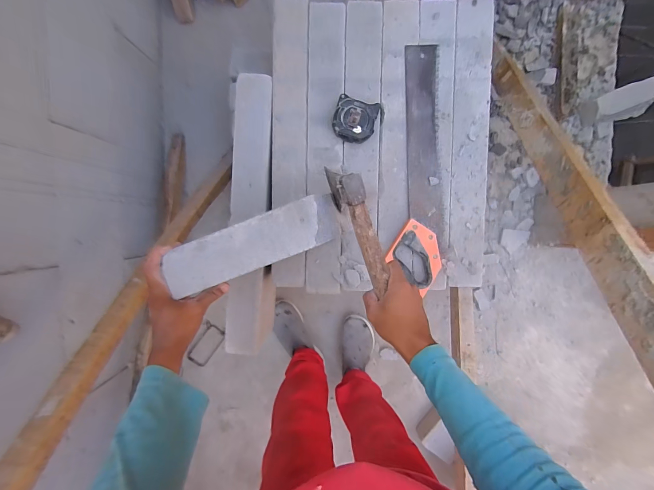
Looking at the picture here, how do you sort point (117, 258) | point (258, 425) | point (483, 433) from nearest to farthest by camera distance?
point (483, 433), point (117, 258), point (258, 425)

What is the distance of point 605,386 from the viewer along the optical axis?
1056 mm

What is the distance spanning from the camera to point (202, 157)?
1.034 metres

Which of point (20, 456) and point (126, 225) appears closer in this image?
point (20, 456)

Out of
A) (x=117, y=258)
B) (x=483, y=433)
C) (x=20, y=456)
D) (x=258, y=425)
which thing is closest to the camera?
(x=483, y=433)

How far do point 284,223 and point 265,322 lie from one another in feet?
1.144

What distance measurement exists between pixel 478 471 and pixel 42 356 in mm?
761

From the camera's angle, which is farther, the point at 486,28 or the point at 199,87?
the point at 199,87

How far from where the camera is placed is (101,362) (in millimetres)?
512

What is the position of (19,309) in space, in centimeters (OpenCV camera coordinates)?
(-54.9, 11.5, 54.8)

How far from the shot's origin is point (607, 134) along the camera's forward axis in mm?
965

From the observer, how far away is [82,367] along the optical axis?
487 mm

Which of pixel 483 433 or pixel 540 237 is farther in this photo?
pixel 540 237

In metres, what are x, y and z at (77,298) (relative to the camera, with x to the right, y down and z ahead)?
(-0.544, 0.117, 0.671)

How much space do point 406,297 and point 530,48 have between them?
1.006 meters

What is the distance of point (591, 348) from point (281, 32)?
130.4cm

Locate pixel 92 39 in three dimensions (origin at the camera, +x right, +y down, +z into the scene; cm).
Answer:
(-53.1, -46.7, 69.5)

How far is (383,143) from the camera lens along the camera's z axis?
2.069ft

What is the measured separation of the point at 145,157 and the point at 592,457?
1737 millimetres

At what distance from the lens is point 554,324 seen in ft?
3.376

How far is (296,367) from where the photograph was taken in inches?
35.24

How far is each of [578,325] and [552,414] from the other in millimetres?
320

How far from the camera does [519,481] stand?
0.294 metres
